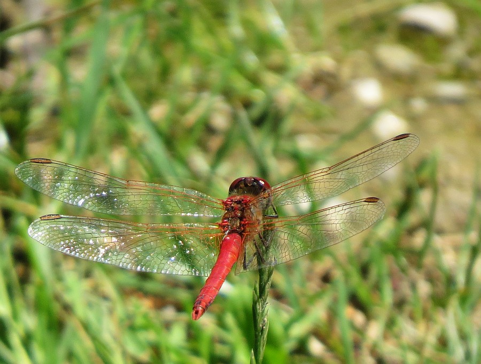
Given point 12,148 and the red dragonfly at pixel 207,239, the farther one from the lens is point 12,148.
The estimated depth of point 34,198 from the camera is 15 cm.
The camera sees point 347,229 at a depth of 11 cm.
